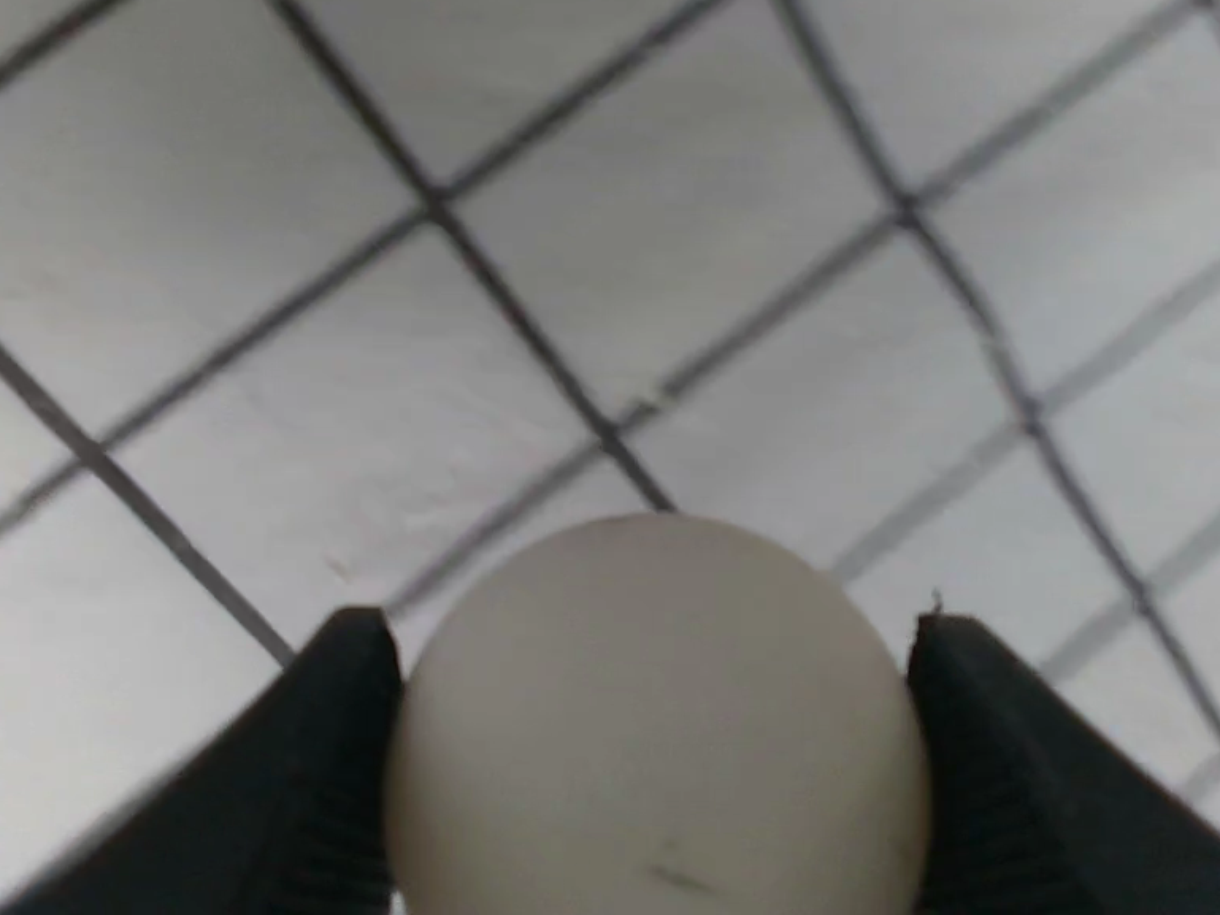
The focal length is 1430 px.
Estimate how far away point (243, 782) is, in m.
0.09
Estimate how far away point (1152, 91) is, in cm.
16.8
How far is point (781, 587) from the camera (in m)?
0.11
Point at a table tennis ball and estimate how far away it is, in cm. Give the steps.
Position in the image: (659, 746)
Edges: (400, 715), (913, 715)
Span in the image = 913 - 400 = 513 px
Physical span ≈ 3.7 cm
Distance from the camera = focal length × physical span / span in the image = 1430 × 3.7 / 513 = 10.3 cm
